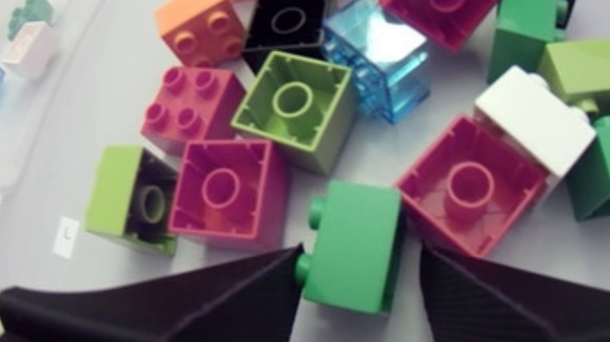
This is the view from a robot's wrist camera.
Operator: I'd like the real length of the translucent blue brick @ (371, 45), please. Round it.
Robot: 4 centimetres
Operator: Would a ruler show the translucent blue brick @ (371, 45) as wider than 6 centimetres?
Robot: no
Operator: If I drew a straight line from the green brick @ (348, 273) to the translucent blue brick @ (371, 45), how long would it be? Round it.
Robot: 7 centimetres
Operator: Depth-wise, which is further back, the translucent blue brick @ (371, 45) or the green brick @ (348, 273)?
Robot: the translucent blue brick
